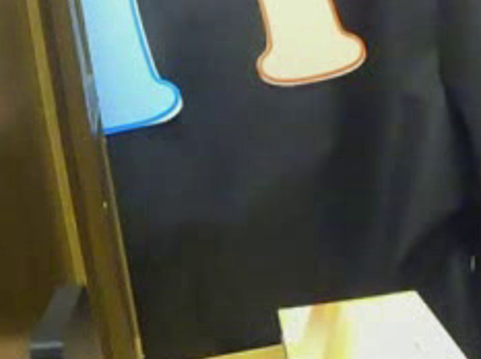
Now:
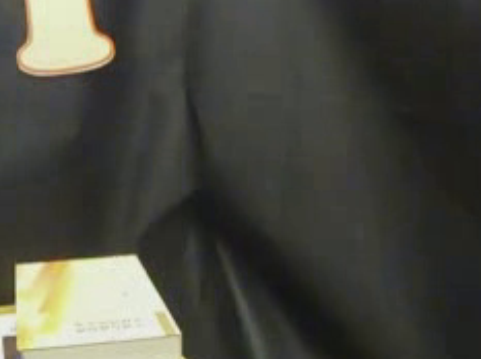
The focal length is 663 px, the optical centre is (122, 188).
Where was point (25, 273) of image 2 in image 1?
[292, 321]
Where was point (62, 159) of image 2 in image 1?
[318, 182]
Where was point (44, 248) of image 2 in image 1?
[305, 286]
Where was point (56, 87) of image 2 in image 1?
[304, 99]
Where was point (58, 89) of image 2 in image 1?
[306, 101]
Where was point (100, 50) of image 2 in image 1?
[349, 52]
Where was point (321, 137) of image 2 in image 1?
out of view
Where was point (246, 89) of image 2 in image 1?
out of view
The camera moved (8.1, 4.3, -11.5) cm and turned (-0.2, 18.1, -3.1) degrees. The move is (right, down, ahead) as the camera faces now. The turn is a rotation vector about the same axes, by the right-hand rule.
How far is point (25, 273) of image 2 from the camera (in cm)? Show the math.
In image 1: (292, 321)
Lens distortion: too large to triangulate
Depth by eye ≈ 87.5 cm
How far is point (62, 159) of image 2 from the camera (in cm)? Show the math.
In image 1: (318, 182)
Lens distortion: too large to triangulate
Depth by eye ≈ 112.0 cm
